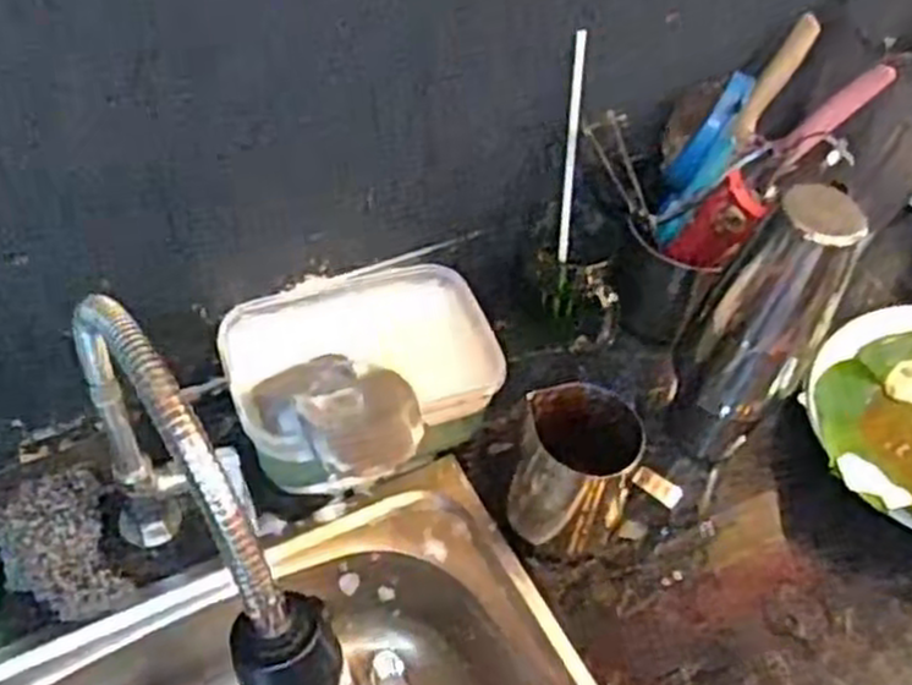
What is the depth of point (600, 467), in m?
0.633
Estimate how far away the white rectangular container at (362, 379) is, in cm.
72.5
